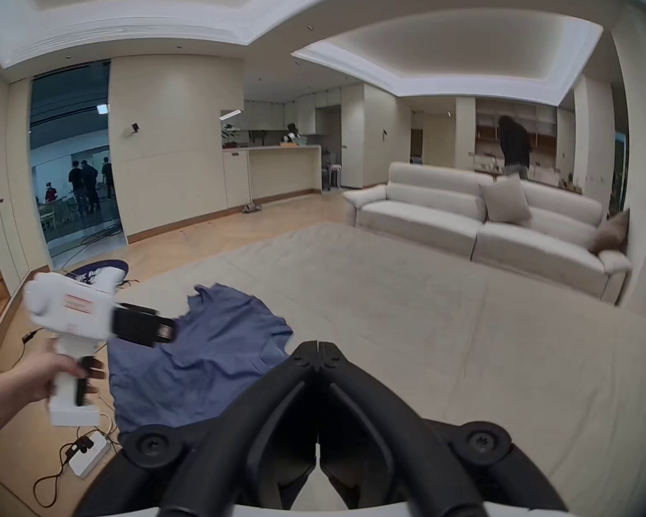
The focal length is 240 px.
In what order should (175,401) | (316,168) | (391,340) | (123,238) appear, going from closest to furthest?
(175,401), (391,340), (123,238), (316,168)

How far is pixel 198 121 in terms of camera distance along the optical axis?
247.2cm

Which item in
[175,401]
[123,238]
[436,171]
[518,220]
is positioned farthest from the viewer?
[123,238]

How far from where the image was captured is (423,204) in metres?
2.271

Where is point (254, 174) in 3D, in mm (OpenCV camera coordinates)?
(-1084, -1328, 3553)

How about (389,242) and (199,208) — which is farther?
(199,208)

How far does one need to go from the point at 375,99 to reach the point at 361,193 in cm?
355.9

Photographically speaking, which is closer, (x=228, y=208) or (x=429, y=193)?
(x=429, y=193)

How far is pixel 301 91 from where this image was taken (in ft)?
15.422

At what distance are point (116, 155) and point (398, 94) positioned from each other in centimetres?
588.4

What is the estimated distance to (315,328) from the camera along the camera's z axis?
54.4cm

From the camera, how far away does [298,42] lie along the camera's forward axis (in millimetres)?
2169

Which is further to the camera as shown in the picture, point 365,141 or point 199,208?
point 365,141

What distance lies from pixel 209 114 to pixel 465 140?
5.138 metres

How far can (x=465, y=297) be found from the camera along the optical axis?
0.633m

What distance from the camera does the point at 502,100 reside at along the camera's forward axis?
345.9cm

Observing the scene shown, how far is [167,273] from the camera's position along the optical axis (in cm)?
79.2

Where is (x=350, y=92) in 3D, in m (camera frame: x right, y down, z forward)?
(0.615, -3.516, 4.280)

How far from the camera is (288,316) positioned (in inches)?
23.05

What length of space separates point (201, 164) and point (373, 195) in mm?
2231

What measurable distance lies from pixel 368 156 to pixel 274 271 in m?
4.707

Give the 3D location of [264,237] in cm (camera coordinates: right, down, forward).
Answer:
(-62.3, -21.5, 247.4)

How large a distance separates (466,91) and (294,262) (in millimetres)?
5563
